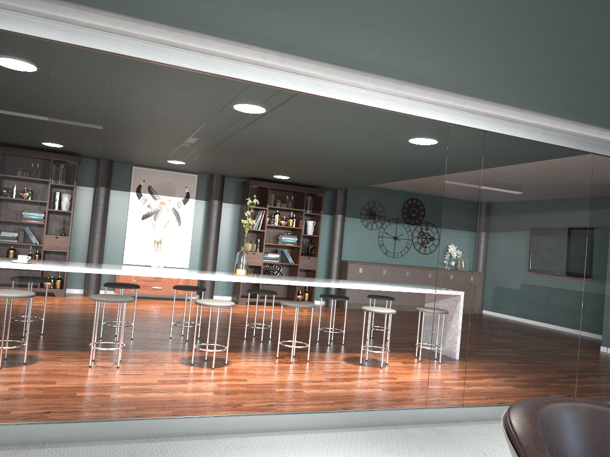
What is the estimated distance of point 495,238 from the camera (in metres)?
3.47

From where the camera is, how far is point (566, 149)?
371 centimetres

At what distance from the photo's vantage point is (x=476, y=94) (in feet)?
10.5

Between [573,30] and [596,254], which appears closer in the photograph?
[573,30]

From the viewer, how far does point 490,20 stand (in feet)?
7.21

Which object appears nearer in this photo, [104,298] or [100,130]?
[100,130]

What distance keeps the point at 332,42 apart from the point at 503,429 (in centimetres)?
208

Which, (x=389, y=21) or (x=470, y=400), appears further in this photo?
(x=470, y=400)

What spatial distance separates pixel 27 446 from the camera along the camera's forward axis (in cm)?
241

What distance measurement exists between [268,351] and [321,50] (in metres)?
3.09

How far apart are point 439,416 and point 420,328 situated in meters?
4.26

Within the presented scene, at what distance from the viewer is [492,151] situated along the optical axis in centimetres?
346

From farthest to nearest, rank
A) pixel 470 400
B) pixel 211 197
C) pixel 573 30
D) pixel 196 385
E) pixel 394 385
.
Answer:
pixel 211 197, pixel 394 385, pixel 196 385, pixel 470 400, pixel 573 30

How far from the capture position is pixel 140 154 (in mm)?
7017

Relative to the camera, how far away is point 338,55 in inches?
109

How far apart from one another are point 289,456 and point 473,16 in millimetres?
2165

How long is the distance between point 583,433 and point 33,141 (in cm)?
243

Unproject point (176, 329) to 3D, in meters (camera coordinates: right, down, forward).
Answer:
(-1.38, 1.09, 5.66)

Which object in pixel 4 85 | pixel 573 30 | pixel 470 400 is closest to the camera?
pixel 573 30

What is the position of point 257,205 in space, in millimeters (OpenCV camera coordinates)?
(-805, -385, 8869)

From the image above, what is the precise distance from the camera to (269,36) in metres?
2.58

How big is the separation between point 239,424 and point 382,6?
7.09 feet

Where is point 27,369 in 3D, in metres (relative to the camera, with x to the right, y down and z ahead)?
(-1.29, 0.65, 2.45)
